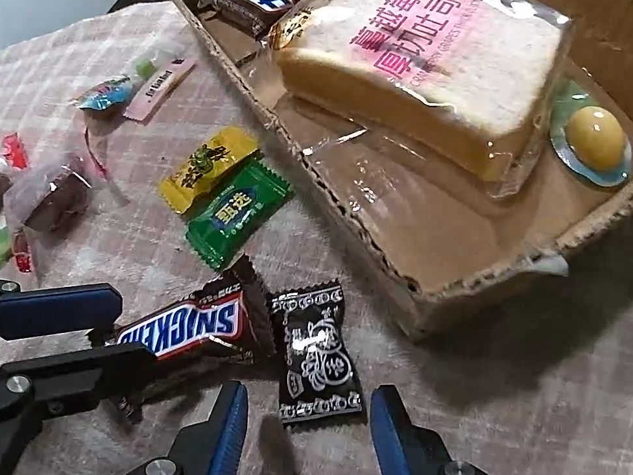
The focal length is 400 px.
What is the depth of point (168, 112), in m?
0.20
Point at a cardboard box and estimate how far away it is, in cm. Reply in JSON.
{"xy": [437, 267], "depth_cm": 14.0}
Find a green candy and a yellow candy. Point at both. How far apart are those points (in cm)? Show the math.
Green candy: at (253, 191), depth ~ 16.5 cm
Yellow candy: at (595, 135), depth ~ 12.0 cm
Difference in the image plane ~ 13.9 cm
Depth difference = 16.5 - 12.0 = 4.5 cm
Straight-line distance = sqrt(difference in the image plane**2 + depth difference**2) = sqrt(13.9**2 + 4.5**2) = 14.6 cm
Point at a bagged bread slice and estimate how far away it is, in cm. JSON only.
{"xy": [433, 54], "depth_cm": 12.3}
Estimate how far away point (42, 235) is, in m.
0.19
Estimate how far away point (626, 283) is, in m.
0.12
